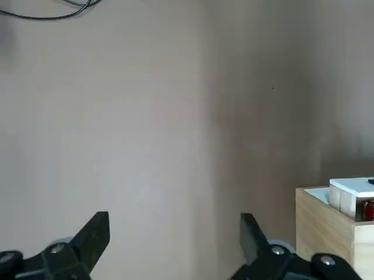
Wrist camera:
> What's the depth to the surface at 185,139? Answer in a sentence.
The camera is separated from the surface at 185,139 by 57.2 centimetres.
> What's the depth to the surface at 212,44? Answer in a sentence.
The camera is separated from the surface at 212,44 by 54.6 centimetres.
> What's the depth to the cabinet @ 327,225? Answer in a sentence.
The camera is separated from the cabinet @ 327,225 by 46.0 centimetres.
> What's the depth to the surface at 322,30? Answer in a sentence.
The camera is separated from the surface at 322,30 by 54.4 centimetres.
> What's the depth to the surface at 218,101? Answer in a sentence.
The camera is separated from the surface at 218,101 by 56.2 centimetres.
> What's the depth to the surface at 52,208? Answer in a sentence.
The camera is separated from the surface at 52,208 by 59.0 centimetres.
